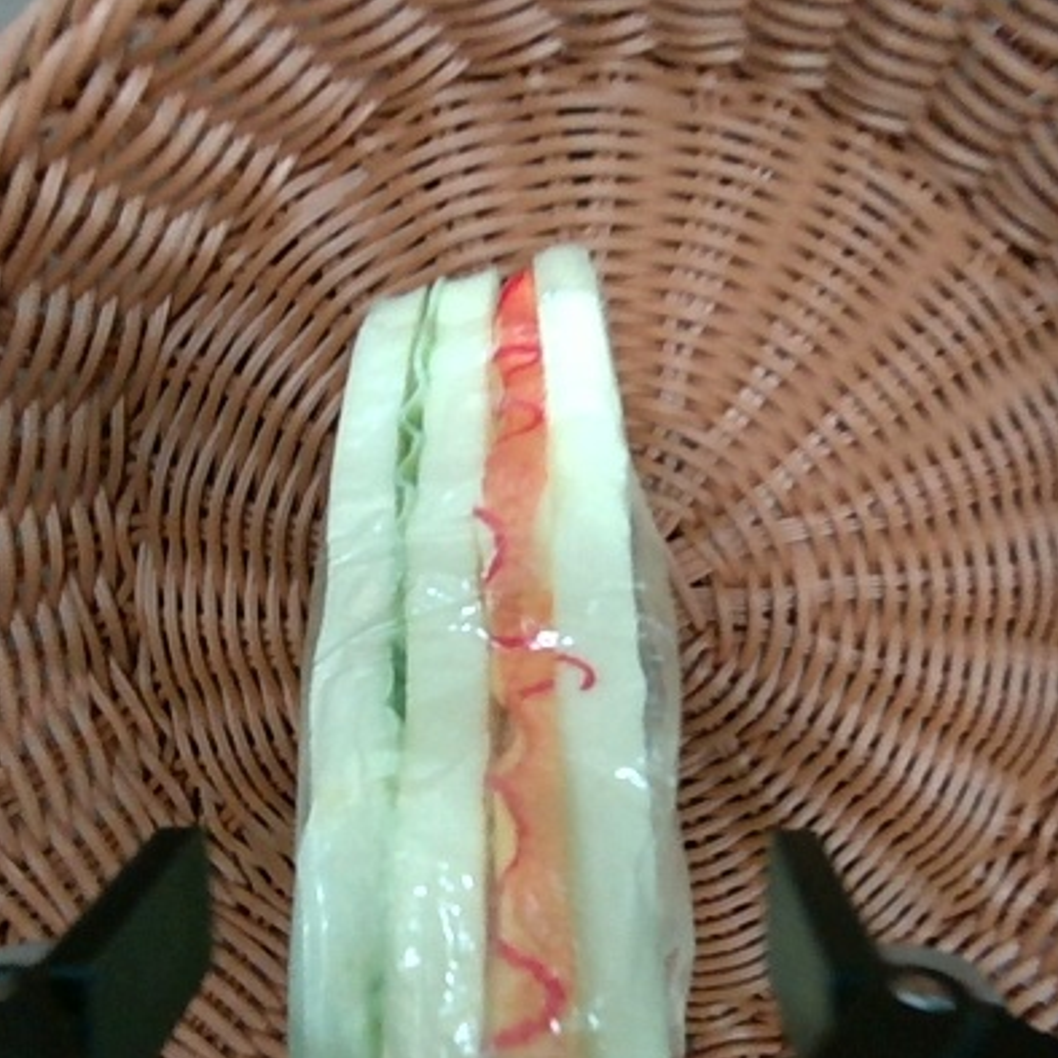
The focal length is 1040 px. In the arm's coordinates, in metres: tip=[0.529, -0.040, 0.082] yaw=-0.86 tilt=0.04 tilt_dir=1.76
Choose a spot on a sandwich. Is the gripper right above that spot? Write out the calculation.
Sandwich: pixel (490, 667)
Where the gripper would land: (496, 854)
Error right in the image ≈ 0.000 m
Error up in the image ≈ 0.033 m
Image right, in the arm's axes = (cos(yaw), sin(yaw)) = (cos(-0.86), sin(-0.86)) = (0.652, -0.758)
Image up, in the arm's axes = (-sin(yaw), cos(yaw)) = (0.758, 0.652)
Move = error right × image right + error up × image up = 0.000 × (0.652, -0.758) + 0.033 × (0.758, 0.652) = (0.025, 0.022) m
Goal = tip + move = (0.529, -0.040) + (0.025, 0.022) = (0.554, -0.018) m
Length of the move = √(0.025² + 0.022²) = 0.033 m
Lined up (within 0.02 m)? 0.033 ≥ 0.02, so no
